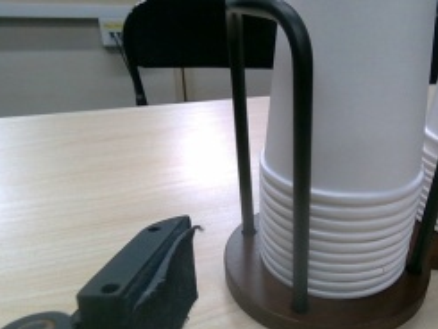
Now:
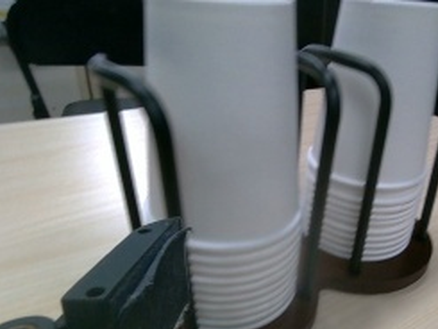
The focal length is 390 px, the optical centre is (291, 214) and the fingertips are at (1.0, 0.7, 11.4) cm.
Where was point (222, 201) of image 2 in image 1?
[349, 143]
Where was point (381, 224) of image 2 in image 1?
out of view
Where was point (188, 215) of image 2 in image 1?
[314, 155]
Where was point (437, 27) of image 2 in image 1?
out of view
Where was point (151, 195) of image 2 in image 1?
[268, 144]
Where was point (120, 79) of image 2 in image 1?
[263, 4]
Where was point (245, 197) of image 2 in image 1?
[373, 142]
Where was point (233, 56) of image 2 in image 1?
out of view
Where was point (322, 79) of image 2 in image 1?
out of view
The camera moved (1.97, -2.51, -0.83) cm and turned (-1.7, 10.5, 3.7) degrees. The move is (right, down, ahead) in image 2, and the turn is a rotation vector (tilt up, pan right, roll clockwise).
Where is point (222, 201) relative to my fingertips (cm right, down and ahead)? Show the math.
Same point in image 1: (349, 143)
Lens distortion: small
With the camera's turn undone = (349, 143) rotated by (1.7, -10.5, -3.7) degrees = (272, 130)
Disparity in y = 130 - 201 = -71 px
Pixels from centre = 130 - 214 = -84 px
Depth = (focal length × move down - pixels from centre × move ahead) / disparity = (390 × (-2.51) - (-84) × (-0.83)) / (-71) = (-978.9 - 69.72) / (-71) = -1048.62 / (-71) = 14.8 cm
Right of the camera = (x - centre x) × depth / focal length = (222 - 291) × 14.8 / 390 = -2.6 cm
Down from the camera = (y - centre y) × depth / focal length = (201 - 214) × 14.8 / 390 = -0.5 cm
From the fingertips = (right, down, depth) - fingertips = (-2.6, -0.5, 14.8) - (1.0, 0.7, 11.4) = (-3.6, -1.2, 3.4) cm
Would closing now pinch that exact spot? no
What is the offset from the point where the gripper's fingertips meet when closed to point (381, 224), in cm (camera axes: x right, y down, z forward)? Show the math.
Same point in image 1: out of view, so can't triangulate
Depth by eye ≈ 22.7 cm
Right of the camera = (x - centre x) × depth / focal length = (381 - 291) × 22.7 / 390 = 5.2 cm
Down from the camera = (y - centre y) × depth / focal length = (224 - 214) × 22.7 / 390 = 0.6 cm
From the fingertips = (right, down, depth) - fingertips = (5.2, 0.6, 22.7) - (1.0, 0.7, 11.4) = (4.2, -0.1, 11.3) cm
Would closing now pinch that exact spot? no
